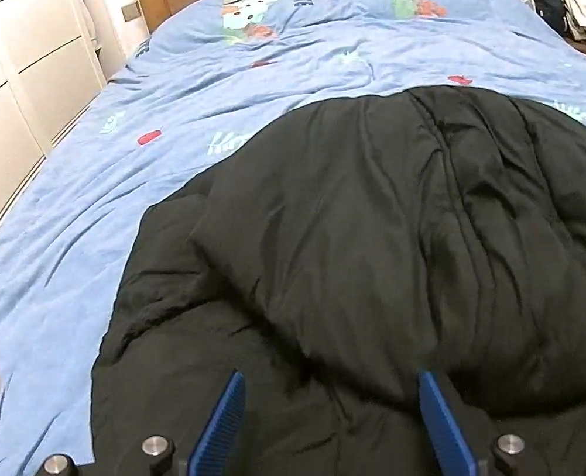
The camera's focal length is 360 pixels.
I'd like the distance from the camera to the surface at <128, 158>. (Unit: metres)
I'd estimate 0.536 m.
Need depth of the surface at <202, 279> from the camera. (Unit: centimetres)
21.6 cm or so.
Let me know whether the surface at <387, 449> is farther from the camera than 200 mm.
No
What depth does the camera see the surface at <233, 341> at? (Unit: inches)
Its depth is about 7.0 in.
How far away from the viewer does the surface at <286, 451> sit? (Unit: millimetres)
Somewhere near 128 mm.
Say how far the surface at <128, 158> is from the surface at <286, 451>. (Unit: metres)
Around 0.533 m.
